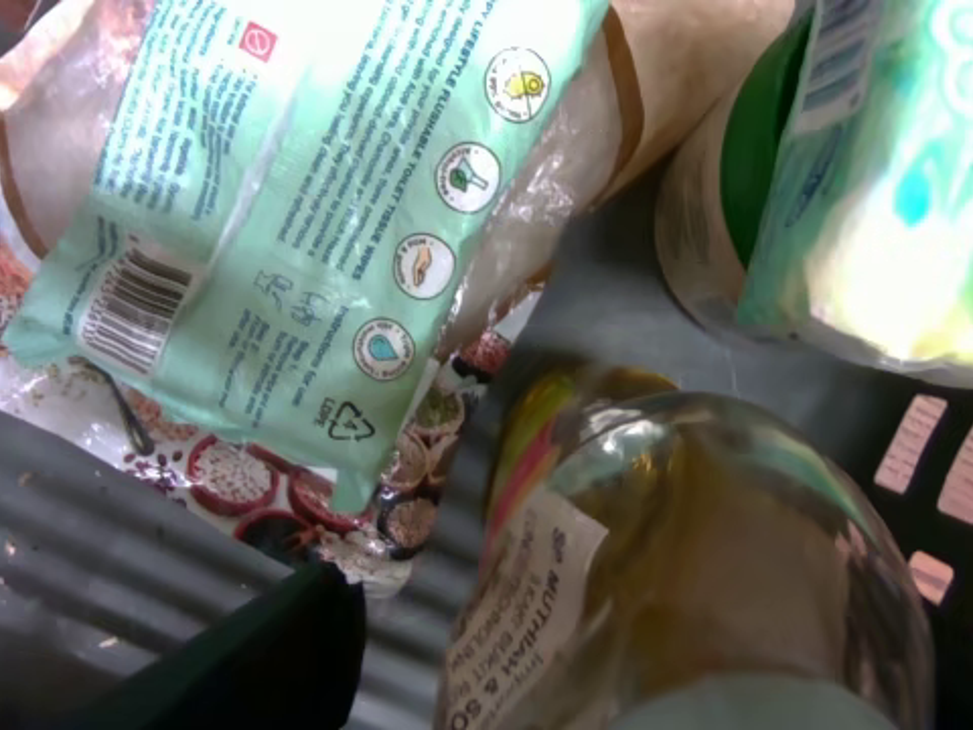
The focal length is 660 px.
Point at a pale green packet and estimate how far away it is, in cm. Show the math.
Pixel: (329, 120)
Edges: (123, 92), (471, 254)
Apparent size = sqrt((471 - 123)^2 + (254 - 92)^2) = 384 px
Actual size: about 6.8 cm
Distance = focal length * actual size / apparent size = 660 * 6.8 / 384 = 11.7 cm
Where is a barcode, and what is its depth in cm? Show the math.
Pixel: (136, 303)
Edges: (100, 288), (171, 323)
Apparent size = sqrt((171 - 100)^2 + (323 - 288)^2) = 79 px
Actual size: about 1.5 cm
Distance = focal length * actual size / apparent size = 660 * 1.5 / 79 = 12.5 cm
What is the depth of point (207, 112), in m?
0.117
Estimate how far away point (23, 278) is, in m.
0.146
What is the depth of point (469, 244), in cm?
12.8
